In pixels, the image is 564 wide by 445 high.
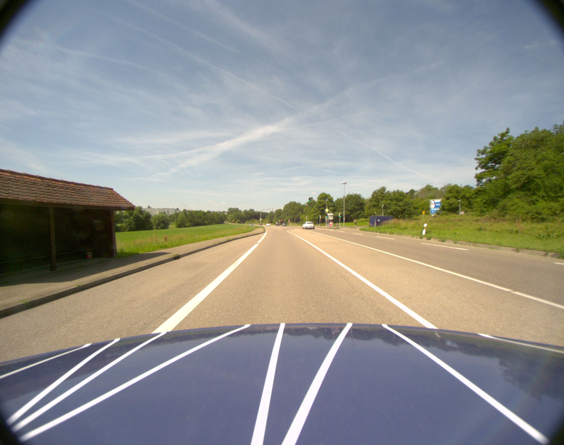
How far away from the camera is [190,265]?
27.0 feet

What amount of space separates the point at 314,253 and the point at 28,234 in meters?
11.5

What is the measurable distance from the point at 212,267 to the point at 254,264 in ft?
5.39

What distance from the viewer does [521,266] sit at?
6556mm

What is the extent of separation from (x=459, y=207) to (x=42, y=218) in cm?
6983

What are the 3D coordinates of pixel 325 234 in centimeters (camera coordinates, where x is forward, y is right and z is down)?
(2402, 510, 119)

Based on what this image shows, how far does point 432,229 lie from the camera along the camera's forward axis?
1843 centimetres

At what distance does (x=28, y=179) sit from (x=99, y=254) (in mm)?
3856

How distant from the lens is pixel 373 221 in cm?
4164

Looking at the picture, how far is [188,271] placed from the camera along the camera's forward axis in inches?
285

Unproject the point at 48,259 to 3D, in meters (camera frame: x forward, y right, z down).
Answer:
(6.50, -7.70, 1.15)

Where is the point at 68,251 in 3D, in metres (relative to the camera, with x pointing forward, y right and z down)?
(8.31, -9.02, 1.12)

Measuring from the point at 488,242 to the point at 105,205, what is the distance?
1782 cm

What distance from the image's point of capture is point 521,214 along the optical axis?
16573 mm

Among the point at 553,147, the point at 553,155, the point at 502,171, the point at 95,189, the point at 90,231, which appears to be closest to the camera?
the point at 95,189

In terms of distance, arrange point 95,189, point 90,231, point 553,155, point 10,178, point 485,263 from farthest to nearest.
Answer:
point 553,155 > point 90,231 > point 95,189 > point 485,263 > point 10,178

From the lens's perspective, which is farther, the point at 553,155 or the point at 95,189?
the point at 553,155

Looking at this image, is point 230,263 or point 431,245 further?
point 431,245

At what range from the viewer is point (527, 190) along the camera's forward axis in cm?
2038

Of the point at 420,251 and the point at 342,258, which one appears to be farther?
the point at 420,251

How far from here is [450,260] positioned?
7626 mm

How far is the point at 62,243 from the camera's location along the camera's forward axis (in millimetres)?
8256

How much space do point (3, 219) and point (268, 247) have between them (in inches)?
435
